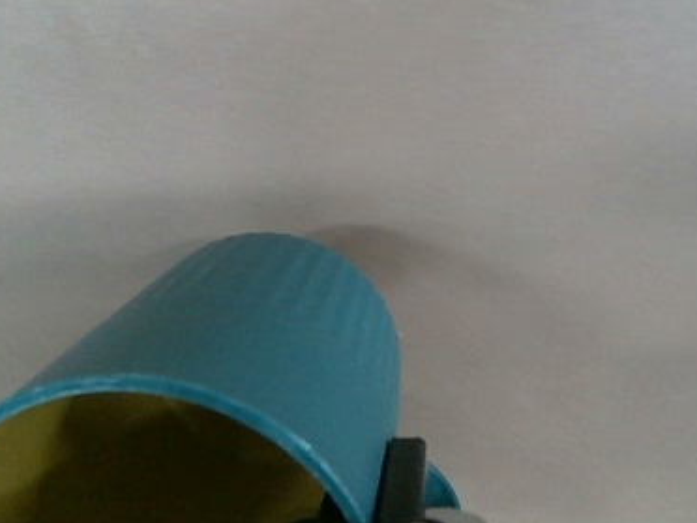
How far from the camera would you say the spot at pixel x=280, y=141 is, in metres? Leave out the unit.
0.243
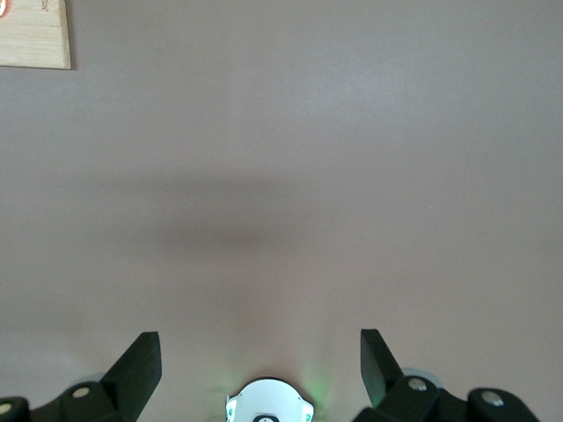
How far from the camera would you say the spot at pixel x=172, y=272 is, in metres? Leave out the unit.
0.678
